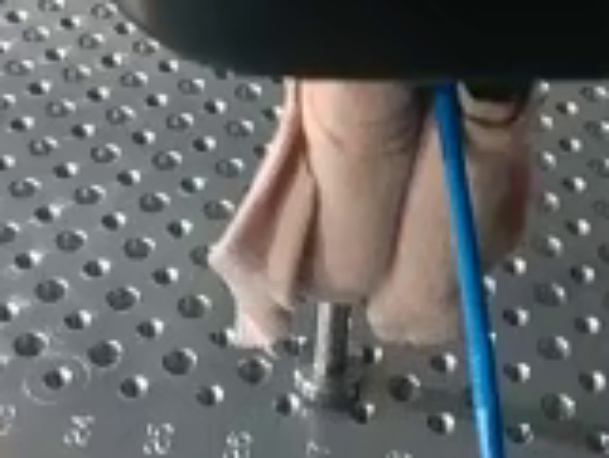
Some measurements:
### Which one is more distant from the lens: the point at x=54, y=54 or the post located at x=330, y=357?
the point at x=54, y=54

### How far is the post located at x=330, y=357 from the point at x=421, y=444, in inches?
~1.2in

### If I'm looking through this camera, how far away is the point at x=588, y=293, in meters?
~0.330m

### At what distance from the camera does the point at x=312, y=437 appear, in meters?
~0.290m

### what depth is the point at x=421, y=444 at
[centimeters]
~29.0cm

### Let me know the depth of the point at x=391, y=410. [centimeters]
~29.6cm

